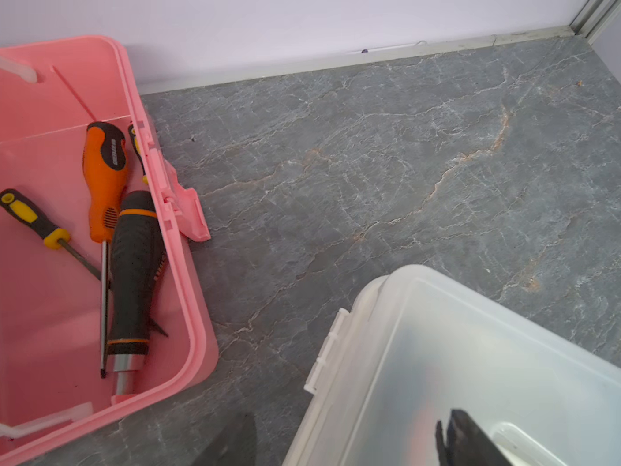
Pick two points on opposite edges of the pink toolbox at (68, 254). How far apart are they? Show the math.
Actual size: about 27.2 cm
Edge pixels: (68, 39), (68, 441)
Size in the image = 441 - 39 = 402 px
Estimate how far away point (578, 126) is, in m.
0.392
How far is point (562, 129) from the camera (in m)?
0.385
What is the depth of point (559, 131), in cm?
38.4
